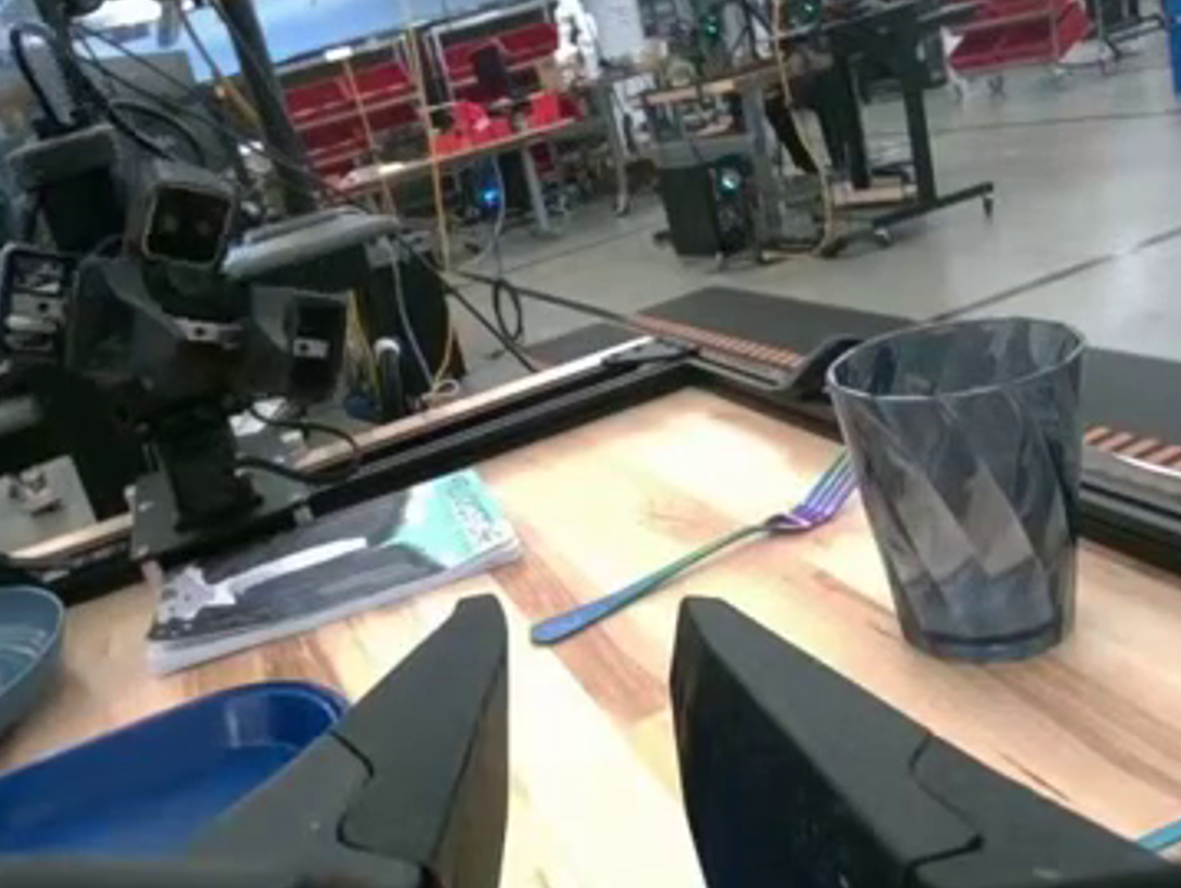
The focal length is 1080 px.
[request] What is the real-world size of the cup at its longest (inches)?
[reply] 5.2 inches
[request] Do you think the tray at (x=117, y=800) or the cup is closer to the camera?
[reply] The cup
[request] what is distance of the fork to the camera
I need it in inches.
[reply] 22.9 inches
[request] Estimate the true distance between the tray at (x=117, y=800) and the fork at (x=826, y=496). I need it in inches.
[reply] 15.2 inches
